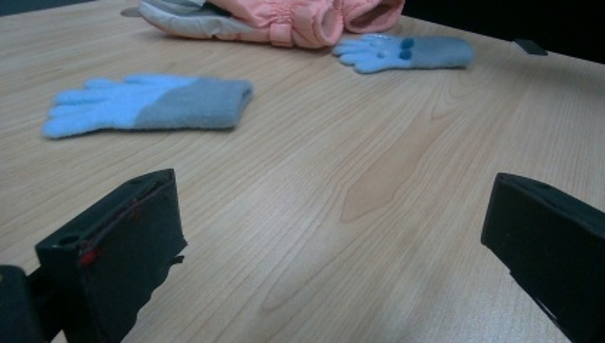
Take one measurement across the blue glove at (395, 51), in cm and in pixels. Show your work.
True span ≈ 13.1 cm
Edges: (339, 55), (470, 47)
Span in the image = √((470 − 339)² + (55 − 47)²) = 131 px
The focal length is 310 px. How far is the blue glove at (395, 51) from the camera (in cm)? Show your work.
Distance = focal length × true span / span in the image = 310 × 13.1 / 131 = 31.0 cm
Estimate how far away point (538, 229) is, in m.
0.07
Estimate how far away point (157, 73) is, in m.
0.27
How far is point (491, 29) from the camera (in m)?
0.42
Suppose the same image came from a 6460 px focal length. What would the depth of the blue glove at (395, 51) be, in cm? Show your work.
Distance = focal length × true span / span in the image = 6460 × 13.1 / 131 = 646.0 cm
